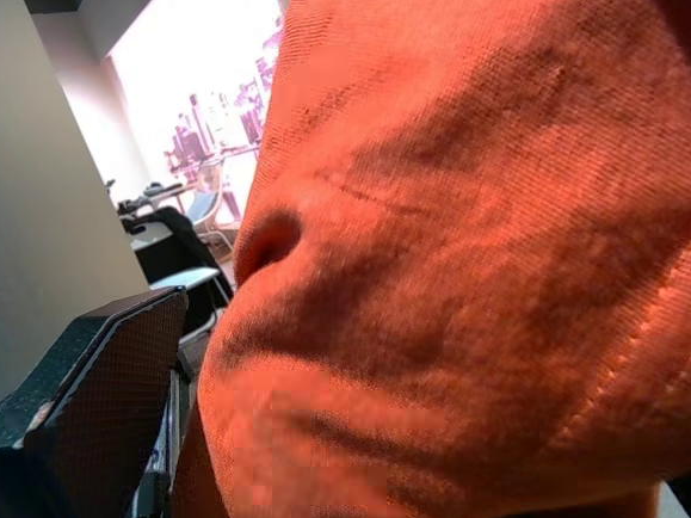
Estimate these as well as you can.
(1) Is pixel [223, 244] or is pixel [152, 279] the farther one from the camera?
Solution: pixel [223, 244]
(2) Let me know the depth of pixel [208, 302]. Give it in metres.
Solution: 2.14
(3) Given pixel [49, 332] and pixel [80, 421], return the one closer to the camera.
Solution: pixel [80, 421]
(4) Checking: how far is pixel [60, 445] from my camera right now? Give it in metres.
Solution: 0.06
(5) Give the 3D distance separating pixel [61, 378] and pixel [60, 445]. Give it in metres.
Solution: 0.01
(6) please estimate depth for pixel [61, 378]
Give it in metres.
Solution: 0.07
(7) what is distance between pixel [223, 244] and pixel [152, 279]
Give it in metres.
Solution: 1.55
